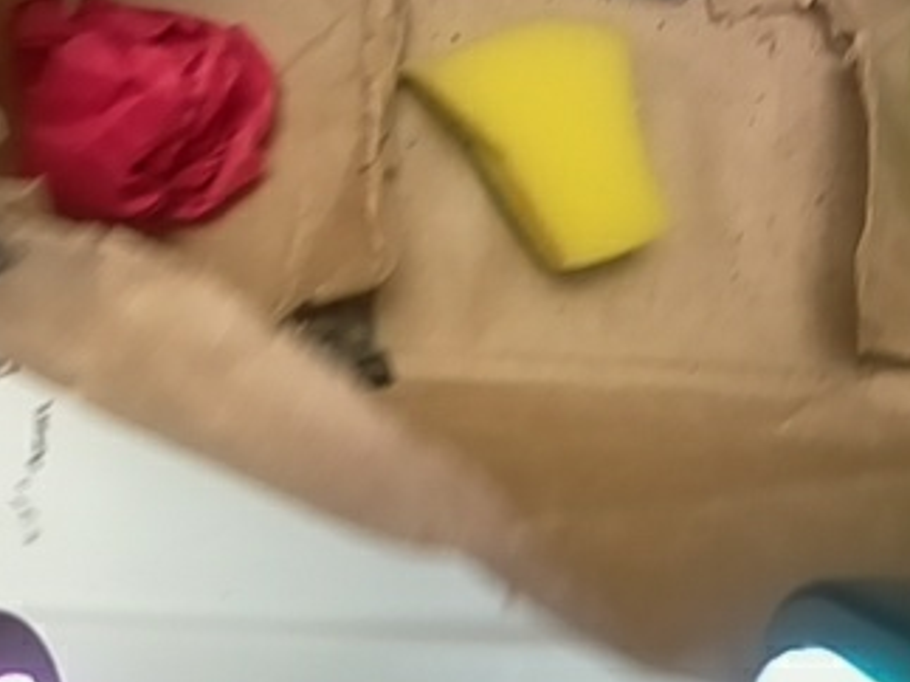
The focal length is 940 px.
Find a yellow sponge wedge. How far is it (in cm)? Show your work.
Location: (536, 97)
Edges: (505, 33), (591, 262)
Apparent size = √((591 - 505)² + (262 - 33)²) = 245 px
Physical size ≈ 5.5 cm
Distance = focal length × physical size / apparent size = 940 × 5.5 / 245 = 21.1 cm
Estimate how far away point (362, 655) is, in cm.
23.2
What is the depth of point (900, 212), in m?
0.223
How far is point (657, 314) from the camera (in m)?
0.232
